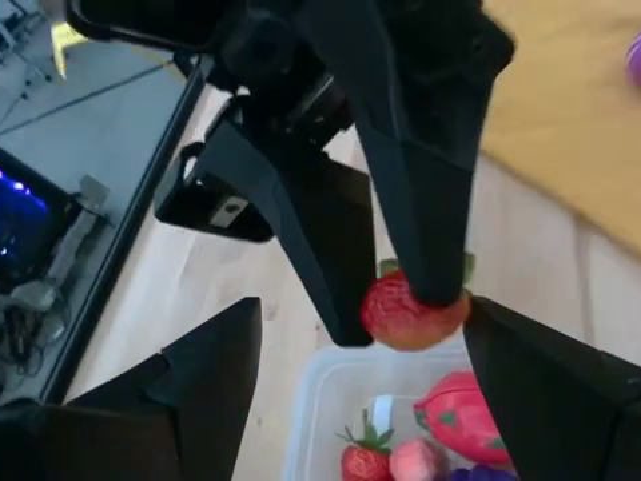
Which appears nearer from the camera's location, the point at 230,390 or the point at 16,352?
the point at 230,390

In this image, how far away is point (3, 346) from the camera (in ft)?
7.173

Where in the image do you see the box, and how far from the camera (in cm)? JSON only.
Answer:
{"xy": [432, 428], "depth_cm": 23.7}

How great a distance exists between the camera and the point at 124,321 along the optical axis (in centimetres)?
48.0

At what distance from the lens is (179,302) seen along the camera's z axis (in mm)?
452

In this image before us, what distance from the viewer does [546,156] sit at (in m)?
0.321

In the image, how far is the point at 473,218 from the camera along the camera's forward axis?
1.094ft

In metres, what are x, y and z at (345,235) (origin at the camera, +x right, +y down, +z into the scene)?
(0.007, -0.001, 0.127)

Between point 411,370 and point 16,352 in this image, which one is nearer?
point 411,370

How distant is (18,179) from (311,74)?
2.523 m

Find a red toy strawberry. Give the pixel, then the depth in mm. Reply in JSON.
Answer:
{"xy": [414, 310], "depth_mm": 94}

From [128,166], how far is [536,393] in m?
2.699

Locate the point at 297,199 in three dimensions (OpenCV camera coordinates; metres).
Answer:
(-0.007, -0.012, 0.124)

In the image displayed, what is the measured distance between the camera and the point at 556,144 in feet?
1.058

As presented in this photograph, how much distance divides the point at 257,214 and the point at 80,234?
242.8 centimetres

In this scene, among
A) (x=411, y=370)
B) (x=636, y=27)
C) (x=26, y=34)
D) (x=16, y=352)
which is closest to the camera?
(x=411, y=370)

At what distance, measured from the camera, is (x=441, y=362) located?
0.246 meters

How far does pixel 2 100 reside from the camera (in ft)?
13.875

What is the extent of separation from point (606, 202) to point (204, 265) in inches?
14.42
